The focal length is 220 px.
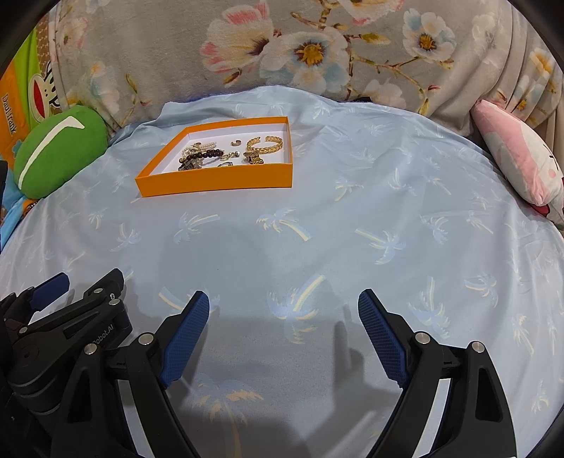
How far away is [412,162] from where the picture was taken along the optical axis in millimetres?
306

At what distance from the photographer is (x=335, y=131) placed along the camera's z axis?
36.1cm

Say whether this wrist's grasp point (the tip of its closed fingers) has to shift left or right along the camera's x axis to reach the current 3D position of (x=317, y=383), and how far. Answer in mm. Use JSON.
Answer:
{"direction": "right", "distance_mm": 19}

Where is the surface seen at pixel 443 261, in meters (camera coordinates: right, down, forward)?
(0.153, 0.024, 0.168)

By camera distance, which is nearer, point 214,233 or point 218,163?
point 214,233

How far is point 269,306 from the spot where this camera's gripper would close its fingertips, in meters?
0.023

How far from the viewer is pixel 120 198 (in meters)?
0.255

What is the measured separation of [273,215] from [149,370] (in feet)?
0.593

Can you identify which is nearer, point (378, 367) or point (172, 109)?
point (378, 367)

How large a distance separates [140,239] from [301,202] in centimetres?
17.7

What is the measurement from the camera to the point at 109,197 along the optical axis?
26.0cm

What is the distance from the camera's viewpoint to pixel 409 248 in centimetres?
18.0

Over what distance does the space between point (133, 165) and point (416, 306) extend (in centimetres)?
47.2

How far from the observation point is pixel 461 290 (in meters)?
0.143

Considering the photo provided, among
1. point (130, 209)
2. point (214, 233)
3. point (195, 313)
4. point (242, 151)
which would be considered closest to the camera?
point (195, 313)

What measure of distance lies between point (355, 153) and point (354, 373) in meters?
0.305

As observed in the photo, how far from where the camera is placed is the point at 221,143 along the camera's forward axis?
362mm

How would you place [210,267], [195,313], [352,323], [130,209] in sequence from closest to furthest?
[195,313]
[352,323]
[210,267]
[130,209]

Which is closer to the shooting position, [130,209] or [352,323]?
[352,323]

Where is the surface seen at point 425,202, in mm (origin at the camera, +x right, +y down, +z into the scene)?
(181, -44, 234)

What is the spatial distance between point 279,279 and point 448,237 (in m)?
0.190

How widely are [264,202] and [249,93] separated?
1.206 feet

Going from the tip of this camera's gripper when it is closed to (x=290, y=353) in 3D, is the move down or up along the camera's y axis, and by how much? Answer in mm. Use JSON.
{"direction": "down", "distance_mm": 36}

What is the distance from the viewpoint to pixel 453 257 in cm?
17.1

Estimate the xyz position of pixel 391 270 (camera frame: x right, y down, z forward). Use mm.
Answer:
(90, 28, 164)

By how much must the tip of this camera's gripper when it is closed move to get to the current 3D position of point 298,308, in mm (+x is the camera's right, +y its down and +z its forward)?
(9, 13, 16)

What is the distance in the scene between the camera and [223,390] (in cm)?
10.3
